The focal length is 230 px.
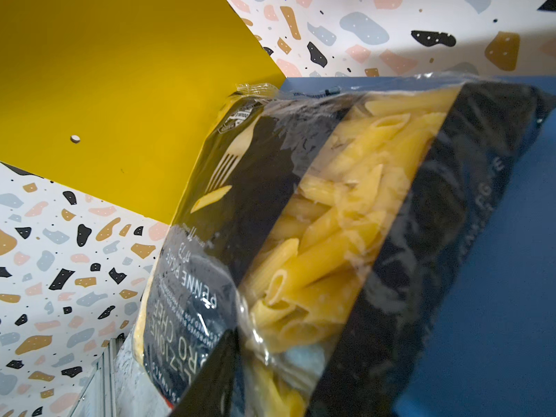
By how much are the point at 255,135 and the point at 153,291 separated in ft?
0.406

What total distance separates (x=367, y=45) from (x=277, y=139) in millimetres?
252

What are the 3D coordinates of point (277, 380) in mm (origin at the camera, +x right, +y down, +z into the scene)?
(0, 58, 85)

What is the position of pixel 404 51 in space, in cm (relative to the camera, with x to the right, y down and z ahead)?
(14.9, -17.3, 27.2)

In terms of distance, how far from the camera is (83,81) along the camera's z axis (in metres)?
0.175

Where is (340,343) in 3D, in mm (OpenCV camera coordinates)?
(21, 41, 77)

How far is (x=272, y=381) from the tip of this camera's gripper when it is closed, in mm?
13

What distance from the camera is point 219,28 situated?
21.2 cm

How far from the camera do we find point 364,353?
75mm

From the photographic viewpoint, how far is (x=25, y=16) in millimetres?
151

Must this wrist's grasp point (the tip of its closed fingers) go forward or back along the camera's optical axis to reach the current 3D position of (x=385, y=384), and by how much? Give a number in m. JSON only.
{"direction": "back", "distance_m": 0.022}

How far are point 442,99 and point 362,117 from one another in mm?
33

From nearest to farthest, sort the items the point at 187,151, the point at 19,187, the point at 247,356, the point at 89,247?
the point at 247,356, the point at 187,151, the point at 19,187, the point at 89,247

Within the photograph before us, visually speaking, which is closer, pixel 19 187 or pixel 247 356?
pixel 247 356

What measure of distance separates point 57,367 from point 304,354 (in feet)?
2.733

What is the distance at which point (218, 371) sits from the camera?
0.071 metres

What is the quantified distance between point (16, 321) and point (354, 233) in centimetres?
77.7

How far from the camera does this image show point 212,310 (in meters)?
0.116

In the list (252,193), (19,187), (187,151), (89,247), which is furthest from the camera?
(89,247)

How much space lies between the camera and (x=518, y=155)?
0.096 metres

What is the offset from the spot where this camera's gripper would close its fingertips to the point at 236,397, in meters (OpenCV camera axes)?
(-0.016, 0.019, -0.003)

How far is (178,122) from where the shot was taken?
220 mm

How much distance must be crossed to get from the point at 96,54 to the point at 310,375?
0.775 ft

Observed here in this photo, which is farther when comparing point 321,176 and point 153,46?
point 153,46

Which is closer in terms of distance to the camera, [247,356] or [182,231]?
[247,356]

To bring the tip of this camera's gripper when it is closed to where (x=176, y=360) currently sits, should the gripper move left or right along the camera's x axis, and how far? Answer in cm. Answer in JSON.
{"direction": "left", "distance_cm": 5.8}

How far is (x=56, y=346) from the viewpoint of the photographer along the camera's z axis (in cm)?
58.1
